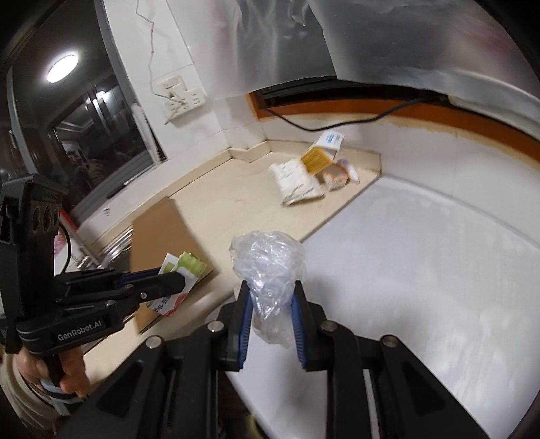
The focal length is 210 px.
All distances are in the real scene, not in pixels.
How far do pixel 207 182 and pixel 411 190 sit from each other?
22.46 inches

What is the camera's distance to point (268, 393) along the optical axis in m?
0.152

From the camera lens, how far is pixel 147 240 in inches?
17.93

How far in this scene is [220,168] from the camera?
692mm

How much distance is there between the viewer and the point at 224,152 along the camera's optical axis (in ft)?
2.374

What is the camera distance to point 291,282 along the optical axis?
0.108 m

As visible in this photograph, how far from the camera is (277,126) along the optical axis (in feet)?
1.772

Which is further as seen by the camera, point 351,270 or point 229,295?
point 229,295

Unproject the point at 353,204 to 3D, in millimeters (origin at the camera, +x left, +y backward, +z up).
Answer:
(-135, -316, 45)

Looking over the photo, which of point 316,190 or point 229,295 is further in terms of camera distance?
point 316,190

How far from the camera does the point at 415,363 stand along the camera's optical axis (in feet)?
0.157

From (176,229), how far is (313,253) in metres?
0.320

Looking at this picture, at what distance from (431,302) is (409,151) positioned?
9.70 inches

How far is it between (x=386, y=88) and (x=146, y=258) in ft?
1.870

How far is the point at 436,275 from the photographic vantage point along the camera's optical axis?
176mm

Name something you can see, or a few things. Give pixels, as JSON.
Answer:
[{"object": "crumpled clear plastic bag", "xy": [268, 270]}]

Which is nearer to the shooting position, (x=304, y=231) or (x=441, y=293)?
(x=441, y=293)

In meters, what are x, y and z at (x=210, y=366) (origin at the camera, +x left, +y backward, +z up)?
(0.020, -0.056, -0.044)
